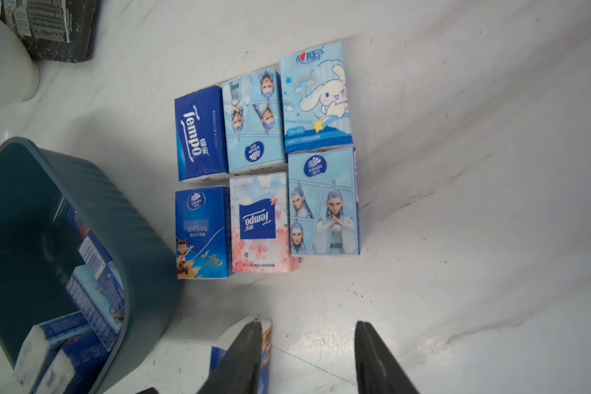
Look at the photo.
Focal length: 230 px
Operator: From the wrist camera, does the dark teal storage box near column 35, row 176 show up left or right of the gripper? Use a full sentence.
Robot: Relative to my fingers, the dark teal storage box near column 35, row 176 is on my left.
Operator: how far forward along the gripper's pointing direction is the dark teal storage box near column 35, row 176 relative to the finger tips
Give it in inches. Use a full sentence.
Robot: The forward offset of the dark teal storage box near column 35, row 176 from the gripper's fingertips along the tool axis is 7.2 in.
